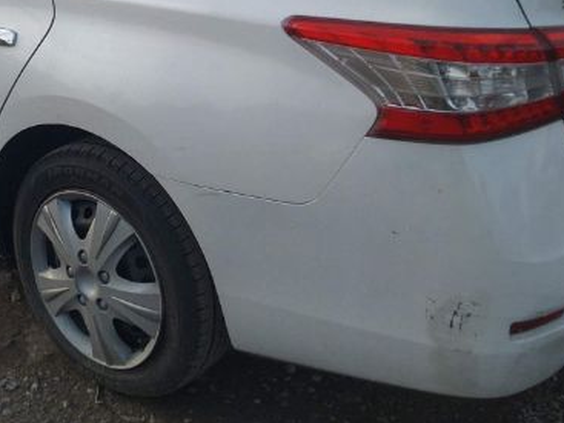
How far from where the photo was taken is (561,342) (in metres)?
2.33

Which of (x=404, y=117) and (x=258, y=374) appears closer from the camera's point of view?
(x=404, y=117)

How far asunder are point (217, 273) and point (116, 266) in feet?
1.20

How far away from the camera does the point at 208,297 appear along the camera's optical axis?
8.37ft

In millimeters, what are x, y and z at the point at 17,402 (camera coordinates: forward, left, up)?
(2893, 755, -546)

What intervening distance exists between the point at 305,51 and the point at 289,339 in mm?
702

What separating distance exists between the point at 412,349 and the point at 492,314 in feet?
0.67

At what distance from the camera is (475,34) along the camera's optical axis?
6.83ft

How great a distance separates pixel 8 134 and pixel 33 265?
1.35 feet

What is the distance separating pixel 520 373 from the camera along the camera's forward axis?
231 cm

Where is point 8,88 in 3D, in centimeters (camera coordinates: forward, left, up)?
(265, 73, 33)

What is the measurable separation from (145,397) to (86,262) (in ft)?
1.40

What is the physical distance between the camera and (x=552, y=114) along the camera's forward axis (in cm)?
218

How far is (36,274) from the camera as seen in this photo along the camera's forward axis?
2.90m

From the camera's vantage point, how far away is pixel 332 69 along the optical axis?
215 centimetres

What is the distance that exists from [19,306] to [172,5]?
1434mm

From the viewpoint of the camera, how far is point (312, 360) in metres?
2.48

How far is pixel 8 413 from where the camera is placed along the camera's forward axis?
9.34 feet

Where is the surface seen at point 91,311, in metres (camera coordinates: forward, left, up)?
(2.79, 0.52, -0.28)
